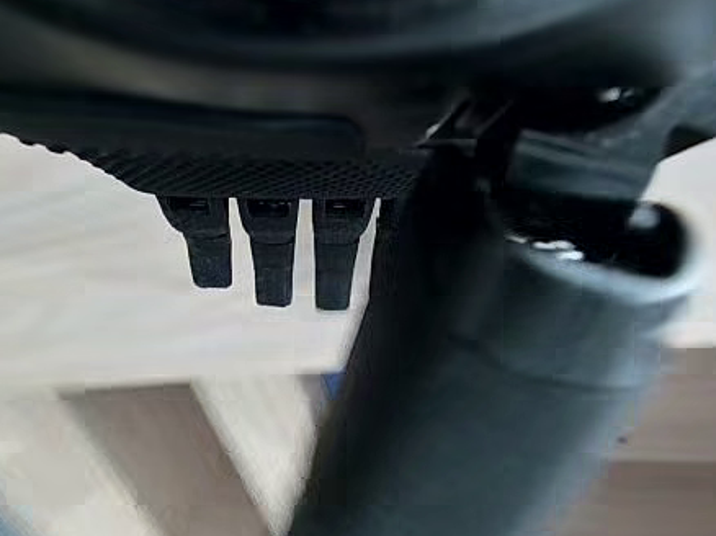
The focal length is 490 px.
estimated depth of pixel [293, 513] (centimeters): 8.6
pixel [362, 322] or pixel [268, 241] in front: pixel [362, 322]
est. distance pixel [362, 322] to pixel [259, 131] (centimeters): 2.9
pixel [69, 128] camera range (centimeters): 6.1
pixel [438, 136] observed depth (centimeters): 6.4
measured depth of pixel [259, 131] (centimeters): 6.2
